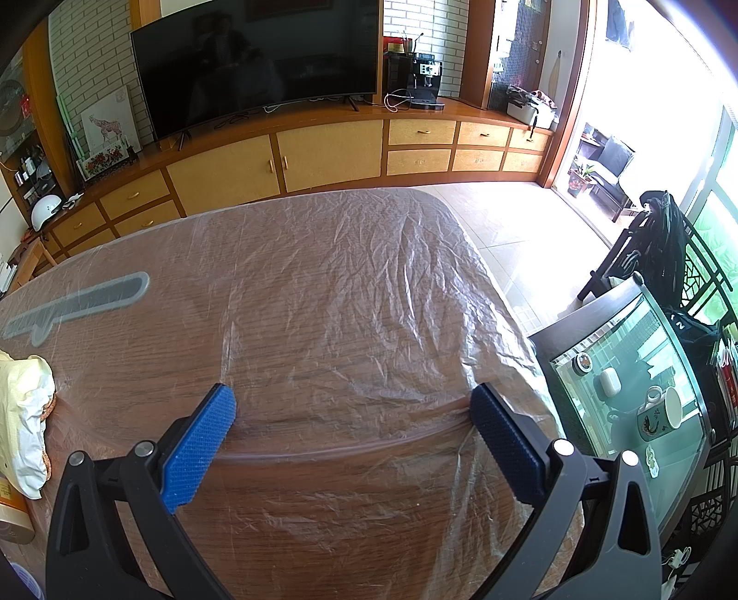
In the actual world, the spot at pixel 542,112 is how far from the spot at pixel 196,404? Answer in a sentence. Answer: The spot at pixel 542,112 and the spot at pixel 196,404 sit about 2288 mm from each other.
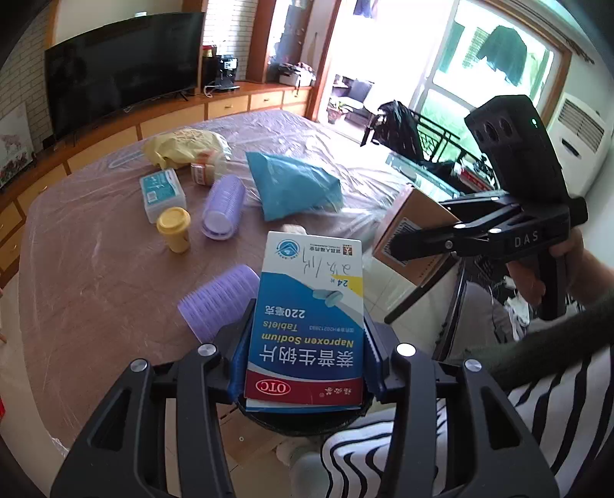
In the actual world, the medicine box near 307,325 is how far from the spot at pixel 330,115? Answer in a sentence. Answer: The medicine box near 307,325 and the spot at pixel 330,115 sit about 3298 mm from each other.
